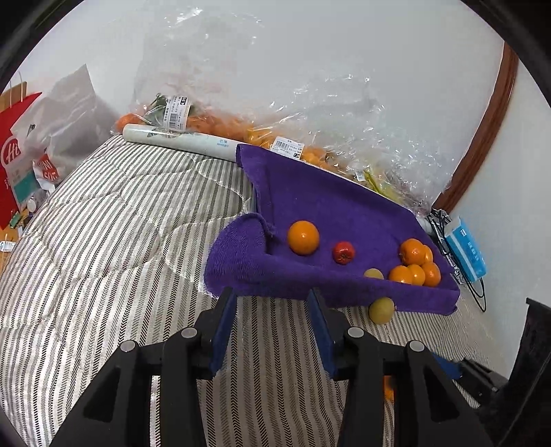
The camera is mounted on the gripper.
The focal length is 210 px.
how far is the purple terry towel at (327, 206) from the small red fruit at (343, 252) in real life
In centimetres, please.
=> around 11.0 centimetres
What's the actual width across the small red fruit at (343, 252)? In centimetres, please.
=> around 2.5 centimetres
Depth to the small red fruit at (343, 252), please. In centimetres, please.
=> around 21.4 centimetres
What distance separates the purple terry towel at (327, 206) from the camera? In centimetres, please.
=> around 30.4 centimetres
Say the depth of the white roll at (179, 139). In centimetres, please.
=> around 27.3 centimetres
